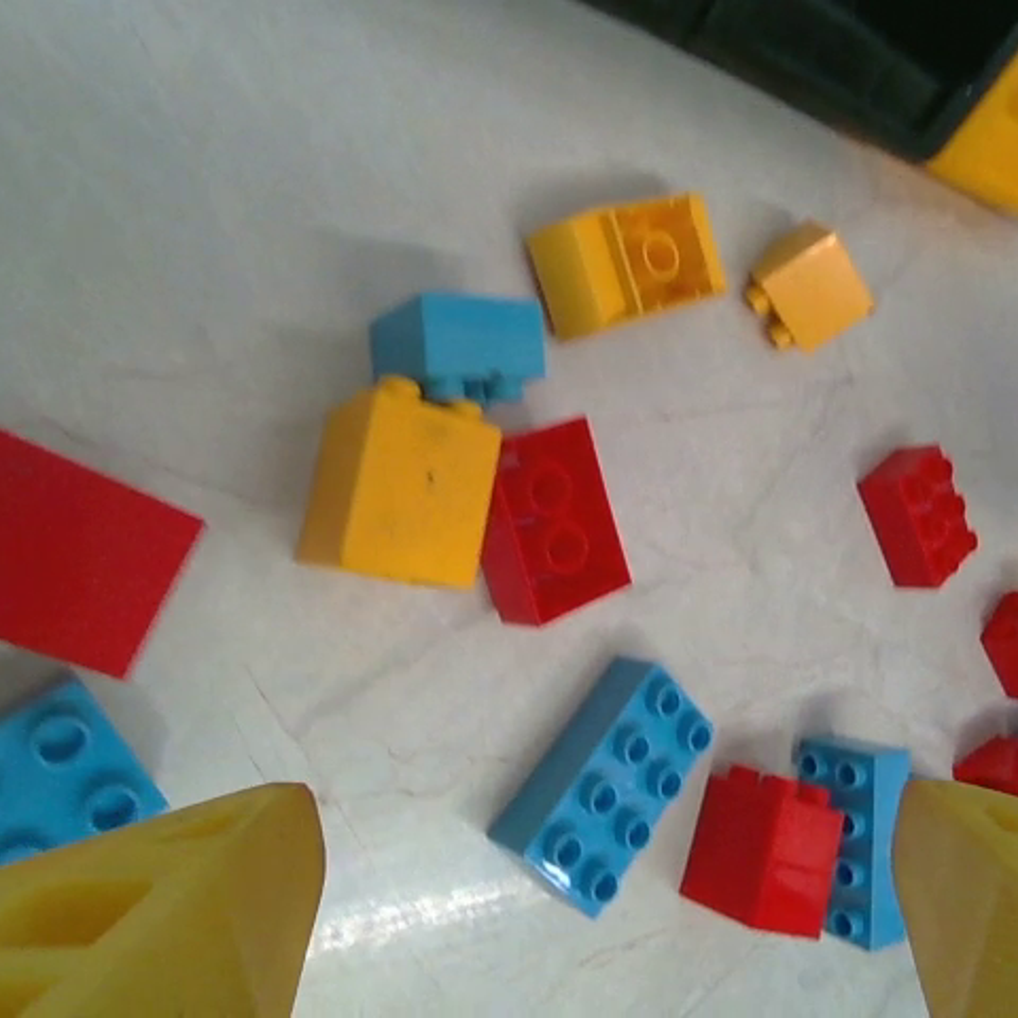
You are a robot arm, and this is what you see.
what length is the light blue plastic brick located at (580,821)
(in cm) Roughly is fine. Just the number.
6
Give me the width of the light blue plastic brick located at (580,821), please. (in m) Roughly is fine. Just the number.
0.04
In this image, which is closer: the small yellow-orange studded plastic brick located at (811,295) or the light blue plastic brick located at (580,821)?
light blue plastic brick
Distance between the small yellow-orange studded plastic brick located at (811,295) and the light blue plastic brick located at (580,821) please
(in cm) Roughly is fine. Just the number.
18
